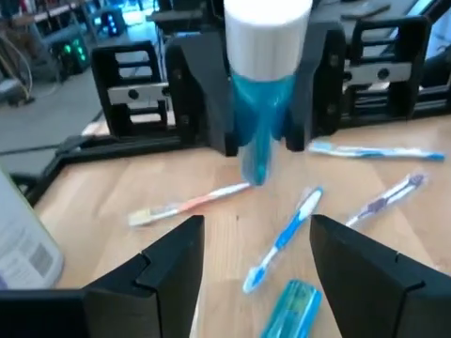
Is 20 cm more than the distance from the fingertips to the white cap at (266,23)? Yep.
